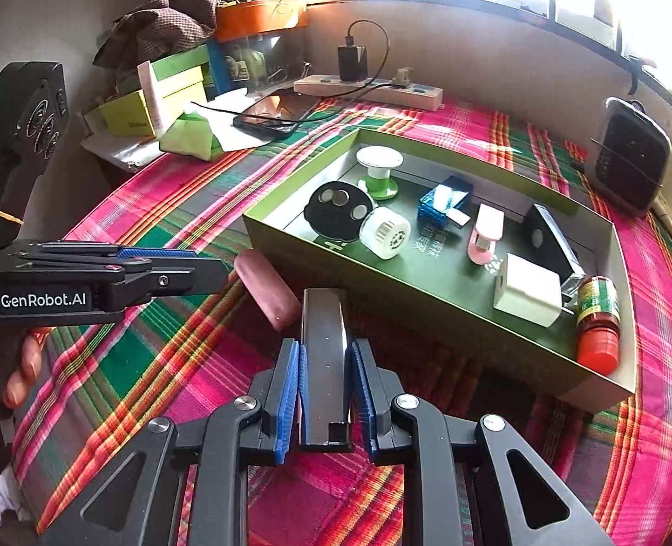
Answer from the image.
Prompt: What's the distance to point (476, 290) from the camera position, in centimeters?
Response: 16.0 cm

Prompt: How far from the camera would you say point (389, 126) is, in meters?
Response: 0.312 m

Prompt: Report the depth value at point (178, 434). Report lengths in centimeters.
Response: 6.4 cm

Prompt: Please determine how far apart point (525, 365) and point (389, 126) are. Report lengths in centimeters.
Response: 30.0 cm

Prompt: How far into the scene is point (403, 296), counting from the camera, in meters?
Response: 0.127 m

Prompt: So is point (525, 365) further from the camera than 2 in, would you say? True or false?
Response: true

